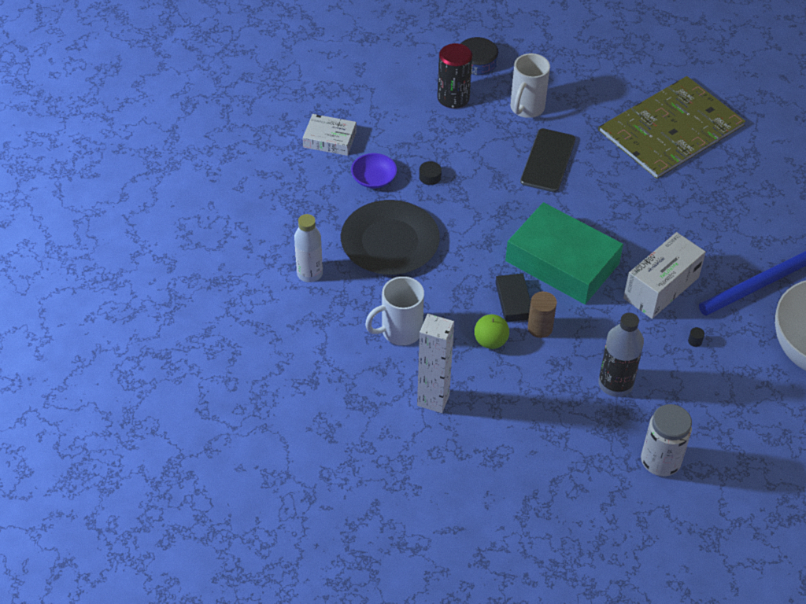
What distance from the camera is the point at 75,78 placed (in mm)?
2912

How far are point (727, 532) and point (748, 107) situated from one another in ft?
3.266

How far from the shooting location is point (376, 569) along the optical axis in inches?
87.48

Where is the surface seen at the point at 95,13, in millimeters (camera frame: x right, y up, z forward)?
(-658, 617, 3037)

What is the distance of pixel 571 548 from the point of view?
7.379 feet

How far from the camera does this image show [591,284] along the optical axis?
99.40 inches

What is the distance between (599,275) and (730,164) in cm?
43.5

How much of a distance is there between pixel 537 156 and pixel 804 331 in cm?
61.6

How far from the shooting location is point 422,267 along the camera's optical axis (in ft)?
8.556

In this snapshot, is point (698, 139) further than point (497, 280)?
Yes

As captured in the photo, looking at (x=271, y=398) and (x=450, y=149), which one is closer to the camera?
(x=271, y=398)

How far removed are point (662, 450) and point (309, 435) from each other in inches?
22.87

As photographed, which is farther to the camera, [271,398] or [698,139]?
[698,139]

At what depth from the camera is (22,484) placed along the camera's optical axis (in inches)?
90.99

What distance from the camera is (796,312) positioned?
251.2 cm

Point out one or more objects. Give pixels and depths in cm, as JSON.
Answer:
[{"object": "jar", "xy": [667, 440], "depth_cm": 225.2}, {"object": "plate", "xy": [390, 237], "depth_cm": 264.7}]

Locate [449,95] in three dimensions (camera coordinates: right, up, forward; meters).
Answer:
(0.092, 0.413, 2.838)

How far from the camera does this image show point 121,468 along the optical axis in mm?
2332
